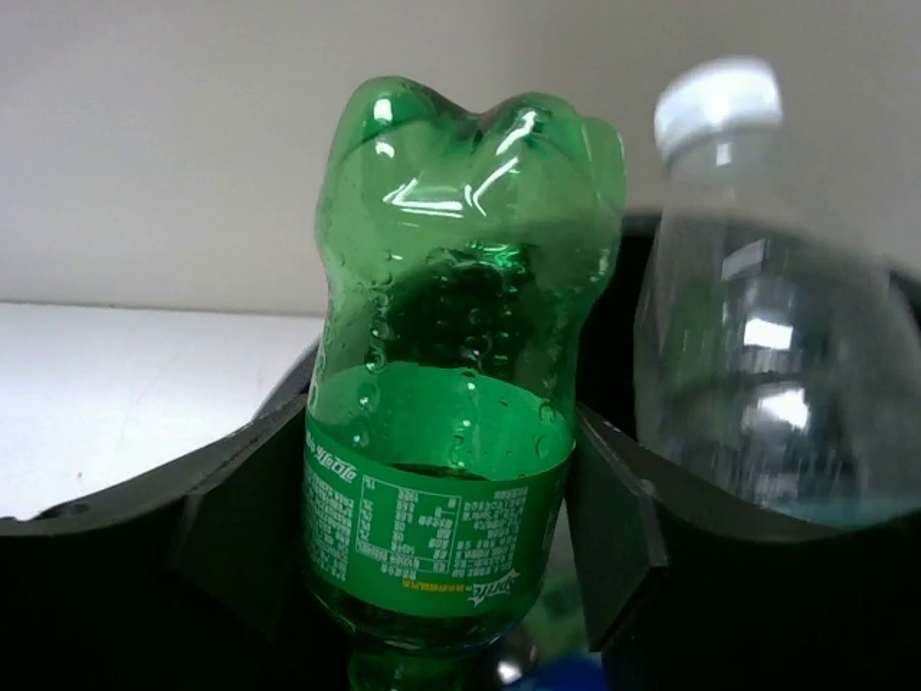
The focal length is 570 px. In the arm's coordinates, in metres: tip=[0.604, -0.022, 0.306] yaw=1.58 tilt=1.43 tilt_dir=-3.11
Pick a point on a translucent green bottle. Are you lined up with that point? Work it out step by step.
Translucent green bottle: at (446, 375)
Going straight down, the gripper lands at: (437, 416)
Offset right in the picture ≈ 0.011 m
Offset up in the picture ≈ -0.012 m, ignoring height (the point only appears above the landing spot because of the viewpoint)
Picture right, in the arm's axes = (cos(yaw), sin(yaw)) = (cos(1.58), sin(1.58)) = (-0.009, 1.000)
Picture up, in the arm's axes = (-sin(yaw), cos(yaw)) = (-1.000, -0.009)
Move = offset right × picture right + offset up × picture up = 0.011 × (-0.009, 1.000) + (-0.012) × (-1.000, -0.009) = (0.012, 0.011) m
Target = tip + move = (0.604, -0.022) + (0.012, 0.011) = (0.616, -0.011) m
Distance to move = √(0.012² + 0.011²) = 0.016 m
Lined up (within 0.02 m)? 0.016 < 0.02, so yes
